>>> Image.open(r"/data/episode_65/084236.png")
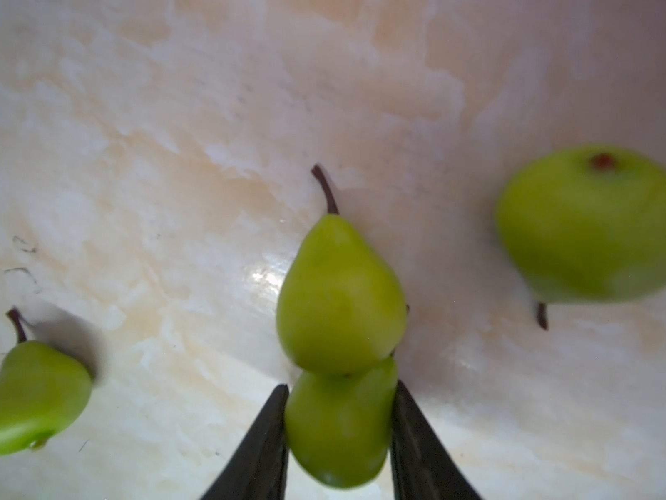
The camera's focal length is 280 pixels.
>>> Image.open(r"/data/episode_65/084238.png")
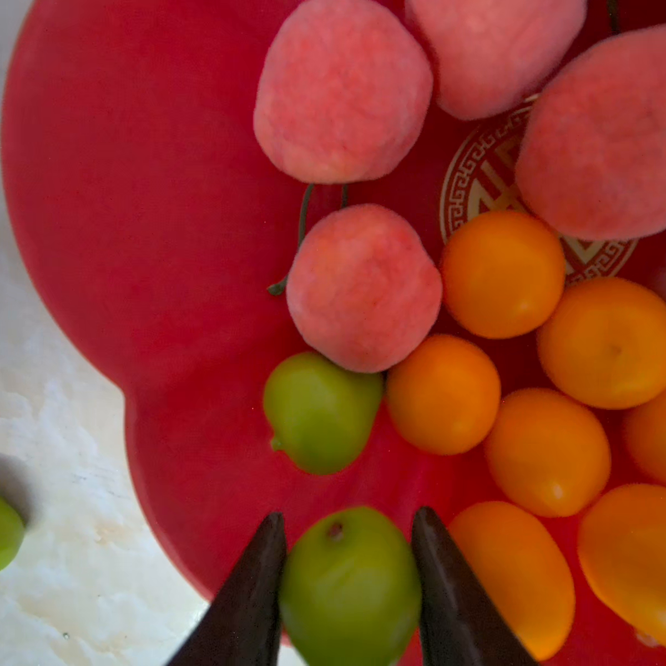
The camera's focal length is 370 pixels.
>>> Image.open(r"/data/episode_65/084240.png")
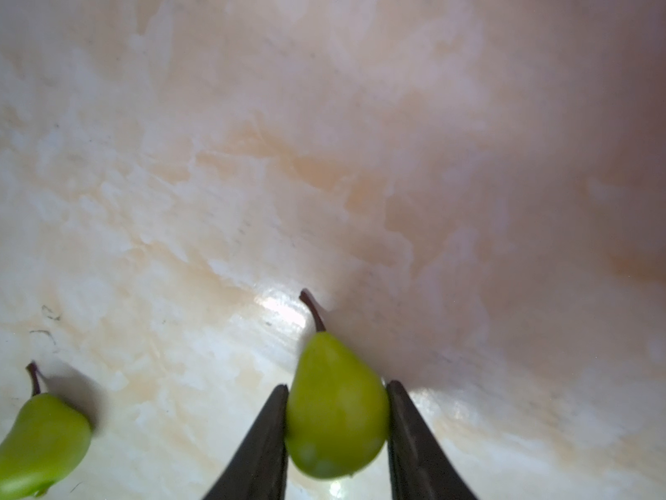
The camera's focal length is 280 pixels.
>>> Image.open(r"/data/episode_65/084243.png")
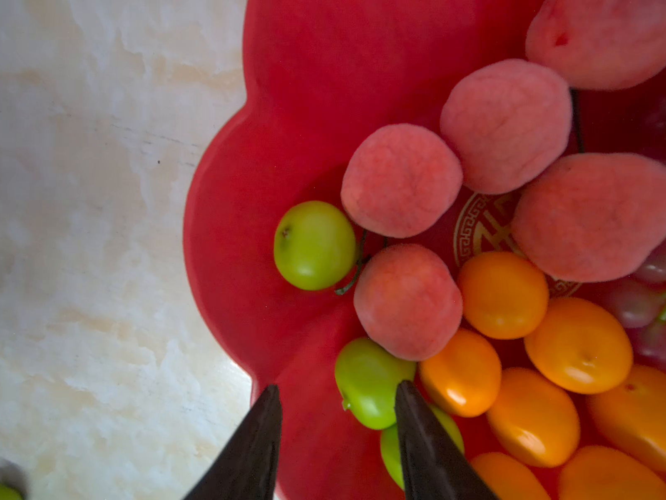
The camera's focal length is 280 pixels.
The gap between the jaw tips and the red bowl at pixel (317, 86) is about 10 centimetres.
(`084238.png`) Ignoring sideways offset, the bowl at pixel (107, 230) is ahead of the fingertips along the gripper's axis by 3 centimetres.
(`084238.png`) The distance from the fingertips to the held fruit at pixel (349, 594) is 2 centimetres.
